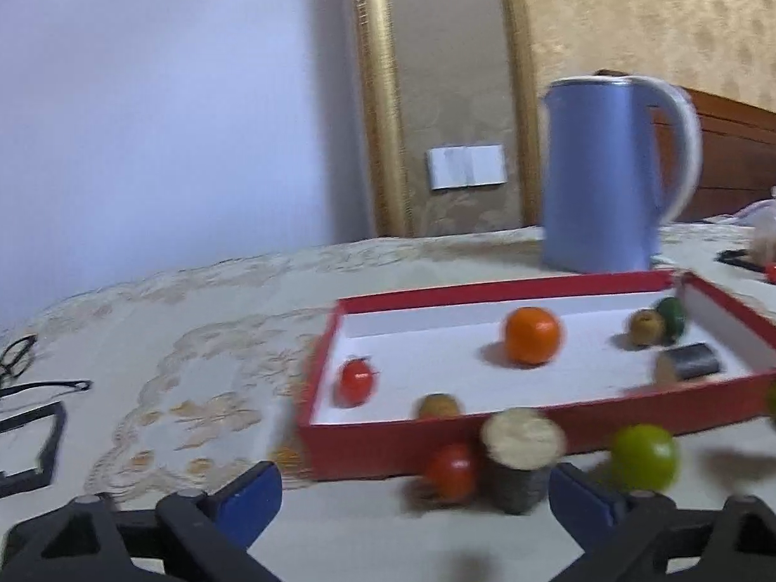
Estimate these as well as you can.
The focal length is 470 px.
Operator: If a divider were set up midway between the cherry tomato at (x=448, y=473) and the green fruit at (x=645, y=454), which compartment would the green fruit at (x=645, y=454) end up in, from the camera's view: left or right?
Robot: right
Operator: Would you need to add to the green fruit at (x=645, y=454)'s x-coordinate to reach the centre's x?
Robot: no
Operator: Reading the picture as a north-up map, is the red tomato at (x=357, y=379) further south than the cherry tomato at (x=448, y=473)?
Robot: no
